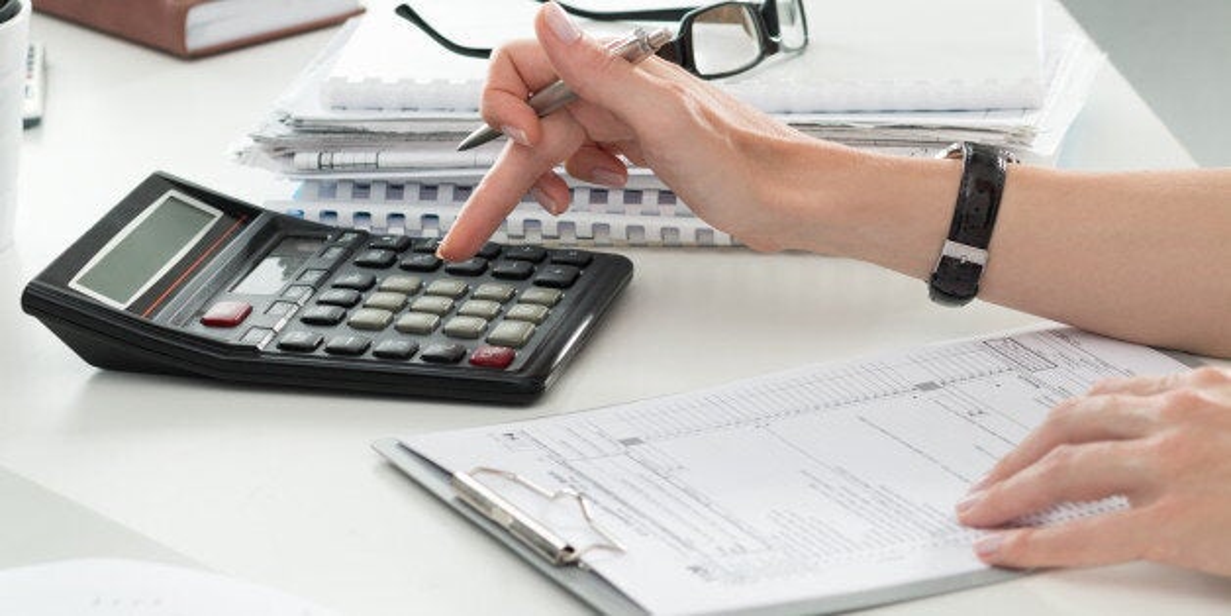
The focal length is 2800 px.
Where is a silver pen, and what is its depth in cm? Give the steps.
Pixel: (565, 95)
Edges: (457, 150), (669, 30)
Span in pixels = sqrt((669 - 457)^2 + (150 - 30)^2) = 244 px
Physical span: about 8.4 cm
Depth = focal length * physical span / span in pixels = 2800 * 8.4 / 244 = 96.4 cm
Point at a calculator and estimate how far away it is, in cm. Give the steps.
Pixel: (316, 303)
Edges: (34, 279), (598, 320)
Span in pixels = sqrt((598 - 34)^2 + (320 - 279)^2) = 565 px
Physical span: about 19.0 cm
Depth = focal length * physical span / span in pixels = 2800 * 19.0 / 565 = 94.2 cm
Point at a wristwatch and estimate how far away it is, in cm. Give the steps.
Pixel: (969, 222)
Edges: (951, 305), (986, 146)
Span in pixels = sqrt((986 - 951)^2 + (305 - 146)^2) = 163 px
Physical span: about 5.6 cm
Depth = focal length * physical span / span in pixels = 2800 * 5.6 / 163 = 96.2 cm
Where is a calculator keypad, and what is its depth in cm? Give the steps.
Pixel: (424, 303)
Edges: (244, 338), (577, 283)
Span in pixels = sqrt((577 - 244)^2 + (338 - 283)^2) = 338 px
Physical span: about 11.3 cm
Depth = focal length * physical span / span in pixels = 2800 * 11.3 / 338 = 93.6 cm
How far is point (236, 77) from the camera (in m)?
1.200
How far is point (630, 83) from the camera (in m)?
0.953
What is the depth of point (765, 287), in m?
0.999
